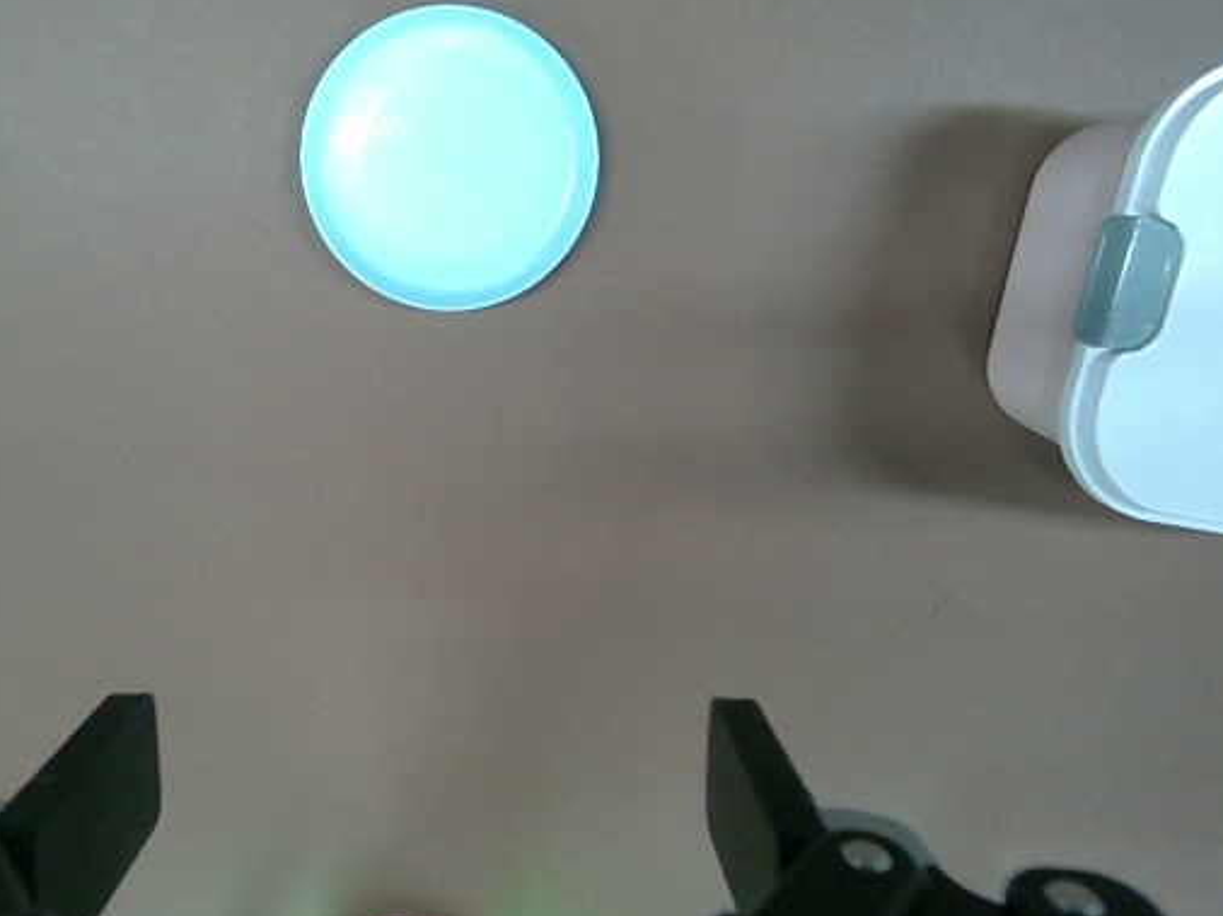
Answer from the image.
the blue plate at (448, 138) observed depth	59 cm
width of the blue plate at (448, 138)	18 cm
